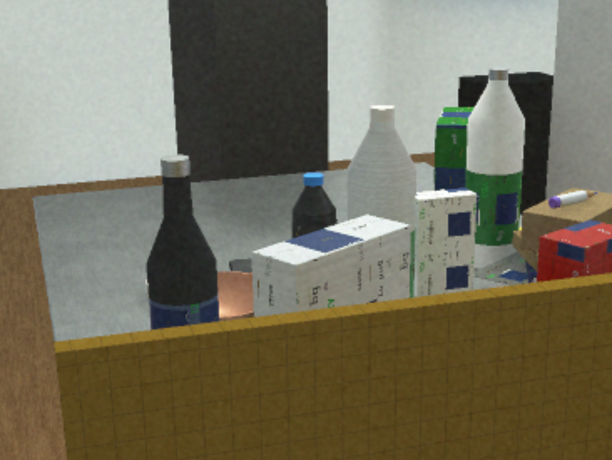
Guess how far the box at pixel (x=445, y=241) is from the lens. Round it. Answer: Around 141 cm.
Verify: point (x=206, y=260) has smaller depth from the camera than point (x=497, y=231). Reply YES or NO. Answer: YES.
Less than 200 cm between the lens and the bottle at pixel (x=495, y=168)? Reply YES or NO. Answer: YES.
closest to cam between point (x=325, y=300) and point (x=290, y=398)? Answer: Point (x=290, y=398).
depth of point (x=290, y=330)
Round it. Answer: Around 73 cm.
Tell me the distance between the camera and point (x=385, y=183). Round it. Answer: Around 125 cm.
